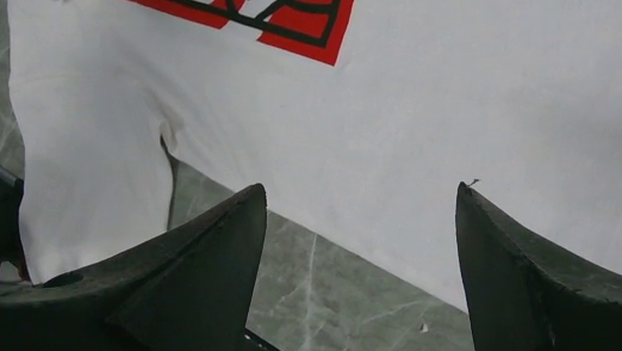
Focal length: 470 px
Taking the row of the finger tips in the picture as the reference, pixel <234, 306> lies below it.
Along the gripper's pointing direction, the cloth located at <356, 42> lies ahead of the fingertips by 17.0 cm.
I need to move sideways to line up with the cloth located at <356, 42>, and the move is 0.9 cm left.
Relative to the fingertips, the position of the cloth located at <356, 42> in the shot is higher.
